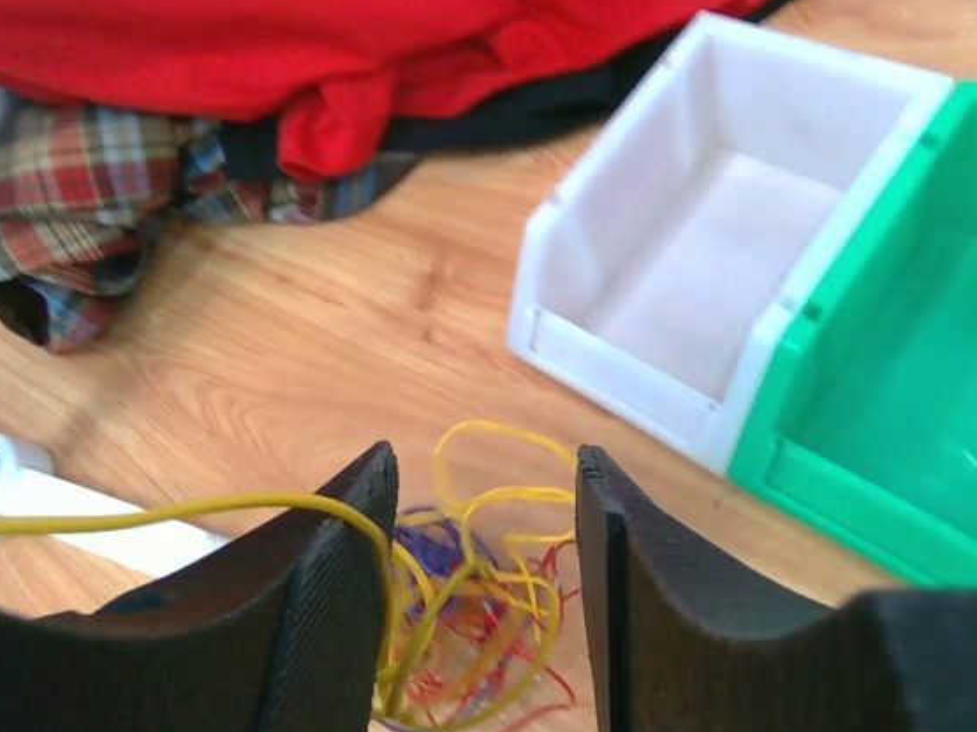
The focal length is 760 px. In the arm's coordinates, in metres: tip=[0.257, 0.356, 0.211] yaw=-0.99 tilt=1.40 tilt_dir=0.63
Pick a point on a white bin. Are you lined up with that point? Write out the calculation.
White bin: at (689, 231)
Where the gripper would land if it went straight down: (638, 646)
Gap right in the image ≈ 0.045 m
Gap up in the image ≈ 0.206 m
Image right, in the arm's axes = (cos(yaw), sin(yaw)) = (cos(-0.99), sin(-0.99)) = (0.549, -0.836)
Image up, in the arm's axes = (-sin(yaw), cos(yaw)) = (0.836, 0.549)
Move = gap right × image right + gap up × image up = 0.045 × (0.549, -0.836) + 0.206 × (0.836, 0.549) = (0.197, 0.075) m
Target = tip + move = (0.257, 0.356) + (0.197, 0.075) = (0.454, 0.431) m
Distance to move = √(0.197² + 0.075²) = 0.211 m
Lined up (within 0.02 m)? 0.211 ≥ 0.02, so no
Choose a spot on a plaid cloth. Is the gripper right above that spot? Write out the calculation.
Plaid cloth: at (73, 183)
Where the gripper would land if it went straight down: (638, 646)
Gap right in the image ≈ -0.288 m
Gap up in the image ≈ 0.248 m
Image right, in the arm's axes = (cos(yaw), sin(yaw)) = (cos(-0.99), sin(-0.99)) = (0.549, -0.836)
Image up, in the arm's axes = (-sin(yaw), cos(yaw)) = (0.836, 0.549)
Move = gap right × image right + gap up × image up = -0.288 × (0.549, -0.836) + 0.248 × (0.836, 0.549) = (0.049, 0.377) m
Target = tip + move = (0.257, 0.356) + (0.049, 0.377) = (0.306, 0.733) m
Distance to move = √(0.049² + 0.377²) = 0.380 m
Lined up (within 0.02 m)? 0.380 ≥ 0.02, so no
